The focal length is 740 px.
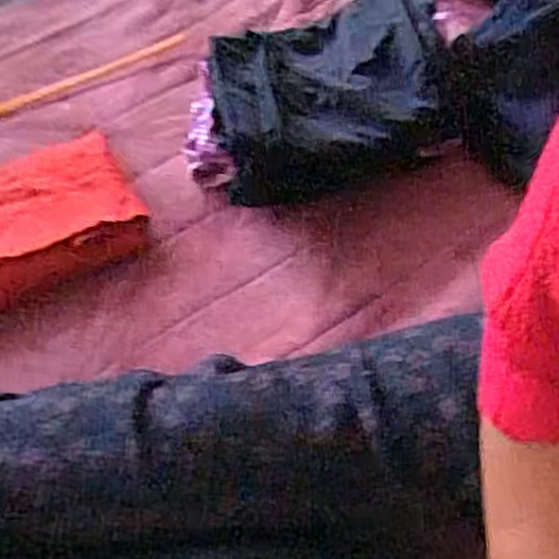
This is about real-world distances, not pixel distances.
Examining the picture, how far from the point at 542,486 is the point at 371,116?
18.79 inches

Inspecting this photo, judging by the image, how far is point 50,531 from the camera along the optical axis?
56.4 centimetres

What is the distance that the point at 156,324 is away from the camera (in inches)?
29.04

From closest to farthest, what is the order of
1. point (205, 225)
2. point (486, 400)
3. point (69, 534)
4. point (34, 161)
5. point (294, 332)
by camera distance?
point (486, 400)
point (69, 534)
point (294, 332)
point (205, 225)
point (34, 161)

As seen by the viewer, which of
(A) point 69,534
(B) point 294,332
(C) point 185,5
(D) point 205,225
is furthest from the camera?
(C) point 185,5

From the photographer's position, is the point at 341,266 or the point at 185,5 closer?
the point at 341,266

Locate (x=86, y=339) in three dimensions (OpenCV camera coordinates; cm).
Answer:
(-17.9, 5.7, 73.6)

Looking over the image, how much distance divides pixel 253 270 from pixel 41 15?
580 millimetres

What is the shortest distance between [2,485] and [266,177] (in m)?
0.365

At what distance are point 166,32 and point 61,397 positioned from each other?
1.942 ft

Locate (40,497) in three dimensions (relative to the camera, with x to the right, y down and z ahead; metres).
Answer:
(-0.172, 0.160, 0.572)

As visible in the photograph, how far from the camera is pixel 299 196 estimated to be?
0.764m

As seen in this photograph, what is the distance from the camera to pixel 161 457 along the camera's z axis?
0.545 meters

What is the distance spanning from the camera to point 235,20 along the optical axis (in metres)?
0.992

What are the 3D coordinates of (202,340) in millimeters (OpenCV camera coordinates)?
(-70, 59, 725)

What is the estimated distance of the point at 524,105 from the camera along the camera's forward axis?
74.6cm

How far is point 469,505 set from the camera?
474mm

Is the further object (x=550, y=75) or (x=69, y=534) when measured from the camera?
(x=550, y=75)

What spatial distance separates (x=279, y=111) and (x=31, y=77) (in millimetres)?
428

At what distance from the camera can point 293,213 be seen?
0.768m

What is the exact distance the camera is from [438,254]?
0.729 metres

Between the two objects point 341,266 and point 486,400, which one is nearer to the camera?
point 486,400

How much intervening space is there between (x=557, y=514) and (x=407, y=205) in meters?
0.436
